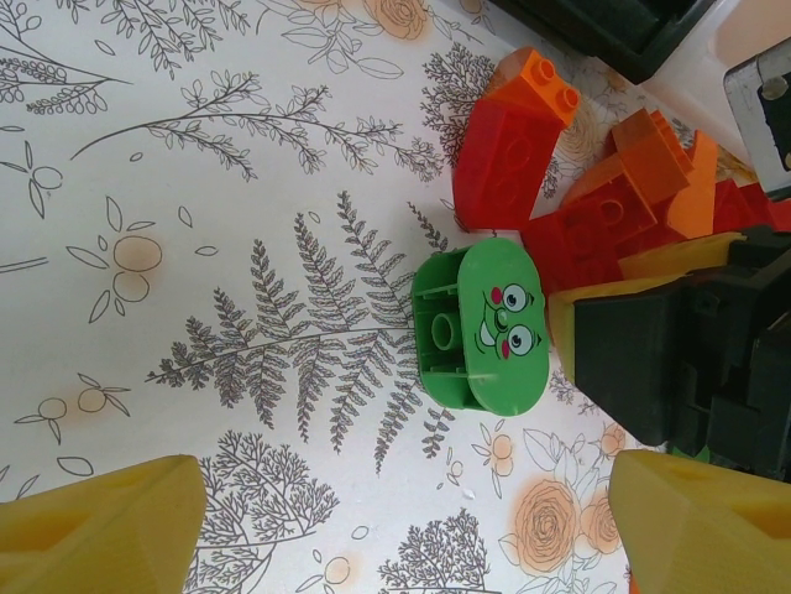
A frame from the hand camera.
What would you say the width of the green face brick at (482, 334) is? (Unit: metres) Use a full sentence.

Measured across, the green face brick at (482, 334) comes to 0.048 m.

What would you say the width of the red lego at (517, 123) is? (Unit: metres) Use a full sentence.

Measured across, the red lego at (517, 123) comes to 0.037 m.

How long is it, the red lego at (517, 123)? (Unit: metres) Use a full sentence.

The object referred to as the red lego at (517, 123) is roughly 0.076 m long.

